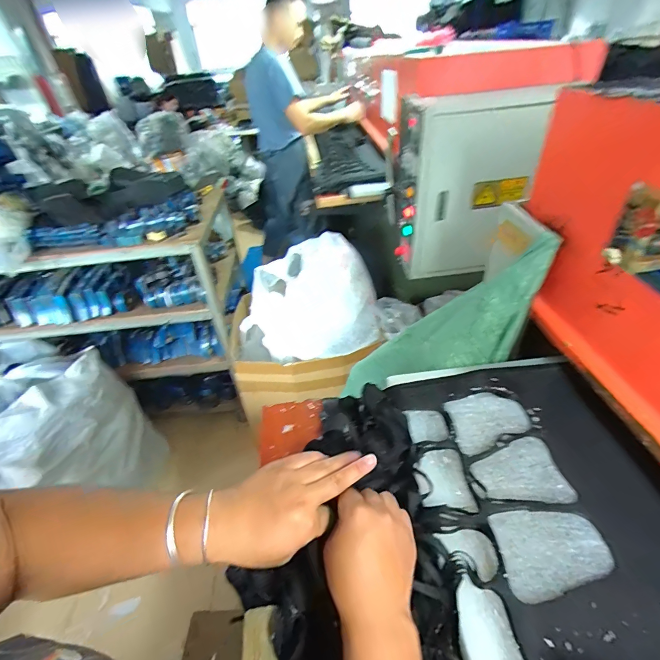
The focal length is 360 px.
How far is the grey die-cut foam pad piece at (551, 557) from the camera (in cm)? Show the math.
Opposite edges: (506, 576), (606, 543)
Physical size ≈ 12.6 cm
Size in the image = √((606 − 506)² + (576 − 543)²) = 105 px
Distance = focal length × physical size ÷ size in the image = 360 × 12.6 ÷ 105 = 43.2 cm
